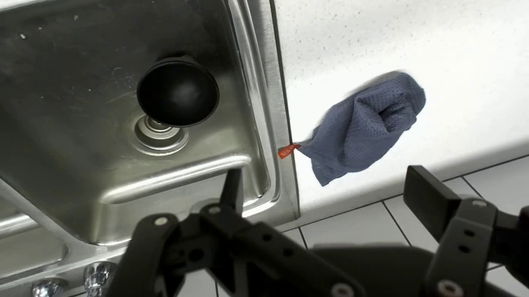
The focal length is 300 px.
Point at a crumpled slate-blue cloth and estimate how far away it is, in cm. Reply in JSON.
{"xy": [359, 128], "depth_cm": 44.7}
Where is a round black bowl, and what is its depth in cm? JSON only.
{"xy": [178, 93], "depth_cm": 48.5}
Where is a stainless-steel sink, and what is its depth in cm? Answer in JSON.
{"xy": [273, 83], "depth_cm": 40.9}
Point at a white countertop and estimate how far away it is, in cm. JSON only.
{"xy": [475, 102], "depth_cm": 54.5}
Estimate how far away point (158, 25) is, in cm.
44.9
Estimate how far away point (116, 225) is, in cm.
60.0
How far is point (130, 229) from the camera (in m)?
0.595
